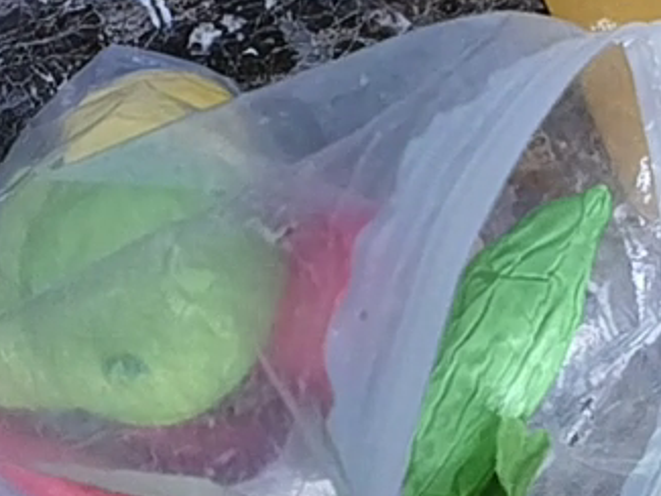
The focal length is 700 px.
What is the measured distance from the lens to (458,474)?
0.583ft

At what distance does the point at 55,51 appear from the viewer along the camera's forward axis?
11.29 inches

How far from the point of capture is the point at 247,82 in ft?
0.996

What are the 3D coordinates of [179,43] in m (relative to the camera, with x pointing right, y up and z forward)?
(-0.068, 0.090, 0.298)

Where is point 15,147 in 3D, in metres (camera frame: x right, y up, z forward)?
(-0.138, 0.041, 0.281)

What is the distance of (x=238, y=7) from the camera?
30.4 centimetres

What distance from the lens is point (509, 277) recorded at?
19.1cm

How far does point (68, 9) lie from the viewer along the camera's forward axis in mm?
287

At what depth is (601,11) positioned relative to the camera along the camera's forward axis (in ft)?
0.919

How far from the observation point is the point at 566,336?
19.4 centimetres

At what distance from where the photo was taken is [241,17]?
0.996 feet
